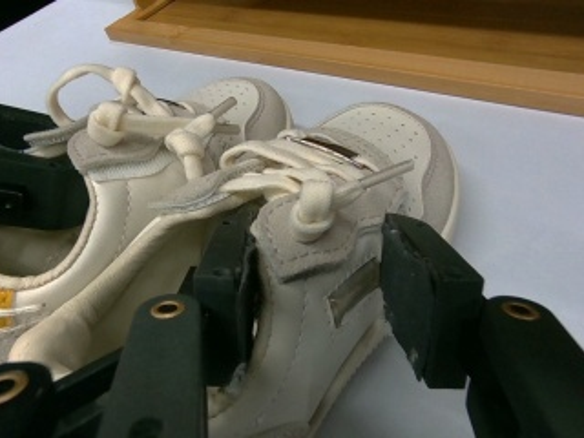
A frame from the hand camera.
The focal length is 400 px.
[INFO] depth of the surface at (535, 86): 19.1 centimetres.
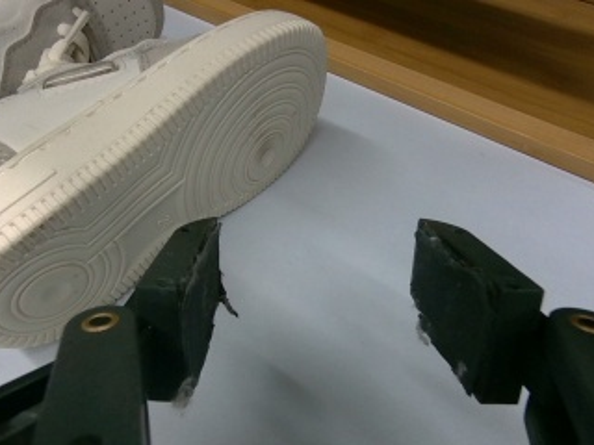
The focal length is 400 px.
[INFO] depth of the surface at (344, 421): 13.1 centimetres.
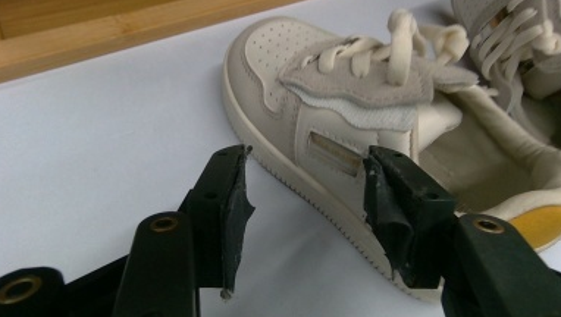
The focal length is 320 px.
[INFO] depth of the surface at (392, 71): 10.8 centimetres.
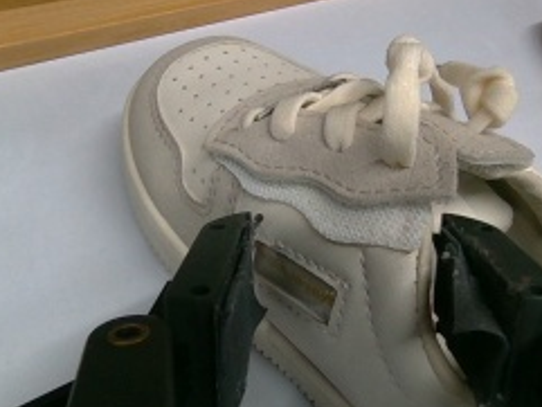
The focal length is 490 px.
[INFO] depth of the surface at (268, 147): 11.2 centimetres.
